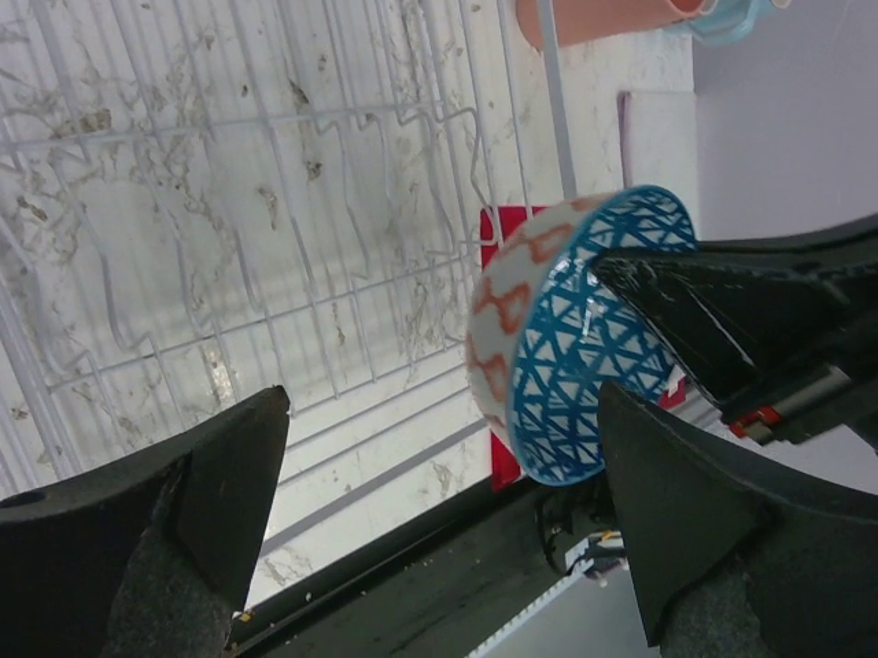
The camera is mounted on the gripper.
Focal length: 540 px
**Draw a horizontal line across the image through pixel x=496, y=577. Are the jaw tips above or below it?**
Above

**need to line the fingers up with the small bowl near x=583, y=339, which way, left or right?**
Right

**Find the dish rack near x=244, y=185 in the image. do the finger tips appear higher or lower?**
Lower

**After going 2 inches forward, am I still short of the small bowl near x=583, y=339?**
Yes

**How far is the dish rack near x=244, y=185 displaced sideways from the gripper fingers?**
4.6 inches to the left

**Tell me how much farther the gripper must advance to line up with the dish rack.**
Approximately 7.4 inches

